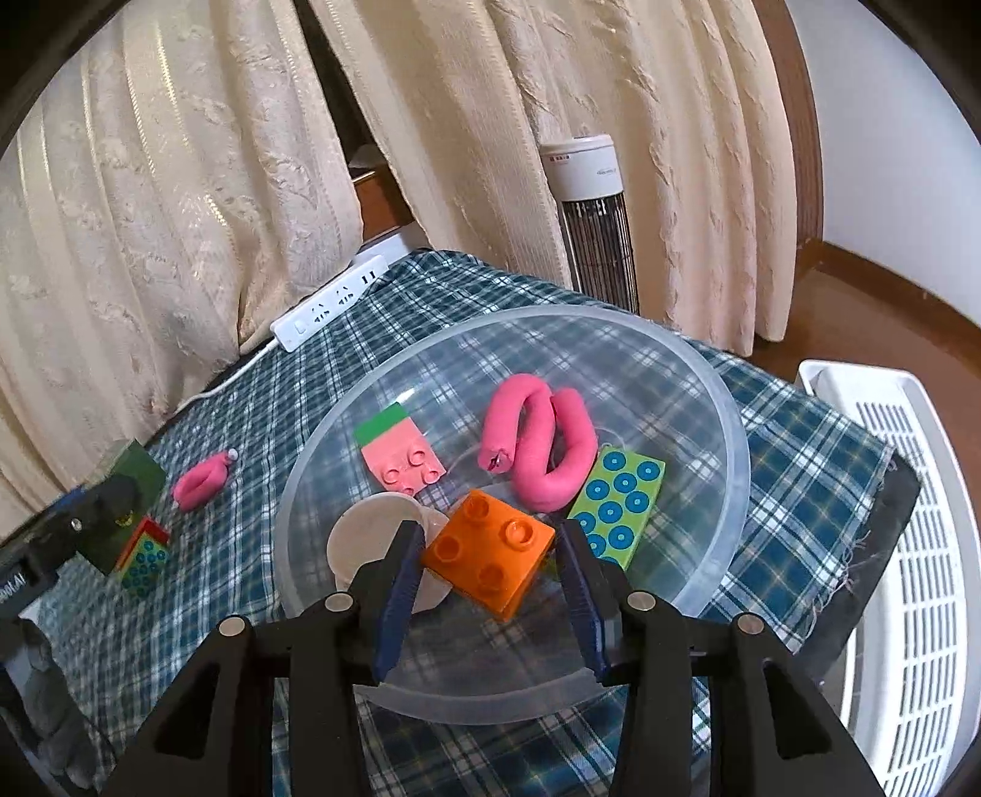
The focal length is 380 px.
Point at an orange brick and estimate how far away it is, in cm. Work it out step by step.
Pixel: (490, 552)
Edges: (461, 594), (509, 505)
Size in pixels = √((509 - 461)² + (594 - 505)²) = 101 px
Real size ≈ 3.1 cm
Depth = focal length × real size / size in pixels = 380 × 3.1 / 101 = 11.7 cm
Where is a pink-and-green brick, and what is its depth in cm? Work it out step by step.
Pixel: (398, 454)
Edges: (369, 472), (424, 435)
Size in pixels = √((424 - 369)² + (472 - 435)²) = 66 px
Real size ≈ 3.3 cm
Depth = focal length × real size / size in pixels = 380 × 3.3 / 66 = 19.0 cm
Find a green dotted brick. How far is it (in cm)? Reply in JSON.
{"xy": [619, 503], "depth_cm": 14.1}
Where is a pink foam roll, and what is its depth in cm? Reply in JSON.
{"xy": [539, 442], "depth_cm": 16.8}
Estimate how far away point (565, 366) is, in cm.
23.6
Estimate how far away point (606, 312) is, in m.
0.20
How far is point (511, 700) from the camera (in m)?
0.09
